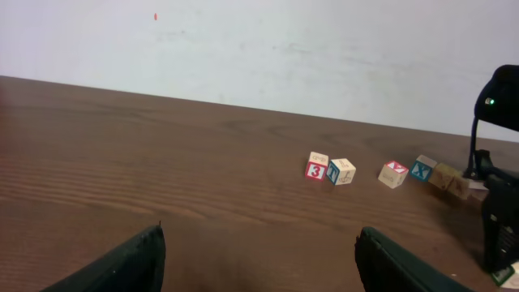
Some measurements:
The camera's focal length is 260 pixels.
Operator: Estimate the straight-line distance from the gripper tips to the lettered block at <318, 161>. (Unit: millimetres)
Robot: 322 millimetres from the fingertips.
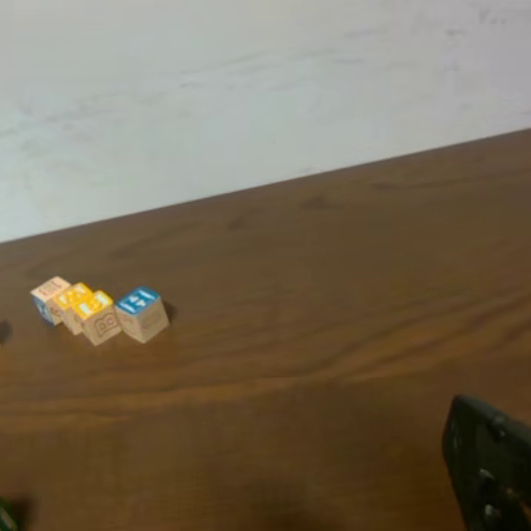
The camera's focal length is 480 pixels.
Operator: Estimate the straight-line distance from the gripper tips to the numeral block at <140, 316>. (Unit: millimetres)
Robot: 289 millimetres from the fingertips.
